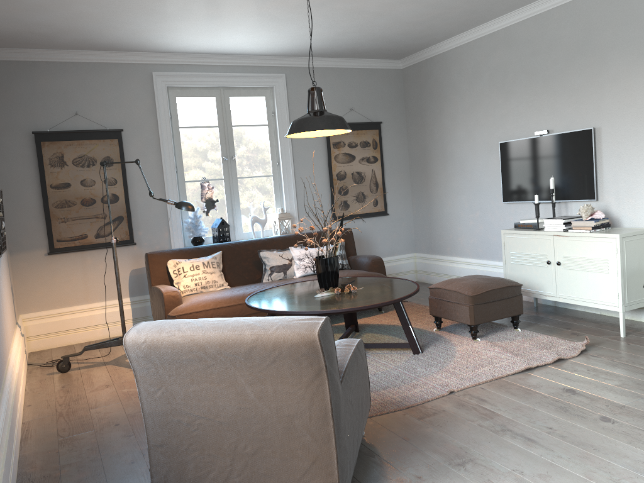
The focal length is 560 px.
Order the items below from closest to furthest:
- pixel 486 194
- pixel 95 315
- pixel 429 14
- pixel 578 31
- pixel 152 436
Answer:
1. pixel 152 436
2. pixel 578 31
3. pixel 429 14
4. pixel 95 315
5. pixel 486 194

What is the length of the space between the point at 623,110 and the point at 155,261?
4131mm

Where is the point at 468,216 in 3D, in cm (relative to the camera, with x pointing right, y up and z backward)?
(161, 23, -613)

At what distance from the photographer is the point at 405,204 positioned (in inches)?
275

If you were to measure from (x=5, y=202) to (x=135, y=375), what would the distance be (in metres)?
3.65

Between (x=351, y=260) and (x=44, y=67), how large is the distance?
344cm

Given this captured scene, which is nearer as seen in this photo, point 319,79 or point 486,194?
point 486,194

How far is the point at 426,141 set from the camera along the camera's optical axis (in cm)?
664

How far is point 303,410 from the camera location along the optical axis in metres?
2.04

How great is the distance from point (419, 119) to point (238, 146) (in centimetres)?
223

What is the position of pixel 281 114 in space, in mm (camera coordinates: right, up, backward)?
(-450, 1365, -6183)

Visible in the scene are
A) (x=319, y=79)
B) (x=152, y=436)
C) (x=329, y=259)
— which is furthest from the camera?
(x=319, y=79)

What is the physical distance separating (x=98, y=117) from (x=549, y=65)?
13.8 ft

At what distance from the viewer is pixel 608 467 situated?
2.33m

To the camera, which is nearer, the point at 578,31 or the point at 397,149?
the point at 578,31

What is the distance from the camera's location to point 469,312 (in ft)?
13.7

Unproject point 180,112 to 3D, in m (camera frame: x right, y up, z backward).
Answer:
(-1.46, 1.29, -5.75)

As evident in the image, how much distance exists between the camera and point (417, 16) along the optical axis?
16.5 feet

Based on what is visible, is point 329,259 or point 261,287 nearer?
point 329,259

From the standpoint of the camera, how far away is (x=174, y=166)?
5.69 meters

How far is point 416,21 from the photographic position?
522 cm

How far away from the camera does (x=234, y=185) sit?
6.03m

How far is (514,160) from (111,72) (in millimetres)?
3991
